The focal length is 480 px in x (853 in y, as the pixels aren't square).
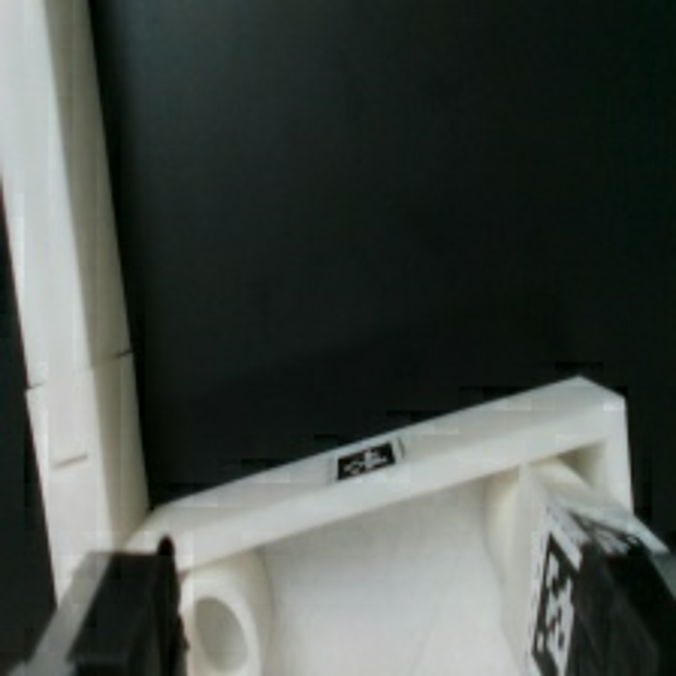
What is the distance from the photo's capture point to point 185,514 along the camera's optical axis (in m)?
0.139

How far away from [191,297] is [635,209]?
16.3 cm

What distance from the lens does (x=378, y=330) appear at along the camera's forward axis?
176 mm

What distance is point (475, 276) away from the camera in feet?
0.575

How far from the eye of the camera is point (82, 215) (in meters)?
0.155

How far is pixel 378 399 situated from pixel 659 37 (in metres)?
0.125

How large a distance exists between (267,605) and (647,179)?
160 mm

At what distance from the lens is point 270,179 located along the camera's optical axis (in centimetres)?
17.4

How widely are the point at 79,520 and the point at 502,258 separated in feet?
0.495

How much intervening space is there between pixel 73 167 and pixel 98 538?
0.218 feet

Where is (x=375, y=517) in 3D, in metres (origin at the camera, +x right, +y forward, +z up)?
(0.012, 0.175, -0.038)

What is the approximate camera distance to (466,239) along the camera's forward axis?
0.175m

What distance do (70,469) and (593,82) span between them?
0.627 ft

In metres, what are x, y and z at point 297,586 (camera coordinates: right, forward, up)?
(-0.017, 0.175, -0.053)

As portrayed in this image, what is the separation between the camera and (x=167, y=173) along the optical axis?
0.175 m

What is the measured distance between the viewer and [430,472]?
0.472 ft

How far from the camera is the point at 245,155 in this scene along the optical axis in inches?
6.86

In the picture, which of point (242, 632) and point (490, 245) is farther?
point (490, 245)

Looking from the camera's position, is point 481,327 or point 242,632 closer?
point 242,632

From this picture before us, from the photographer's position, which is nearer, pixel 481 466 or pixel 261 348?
pixel 481 466

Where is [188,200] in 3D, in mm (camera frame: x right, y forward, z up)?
(-57, 175, 27)
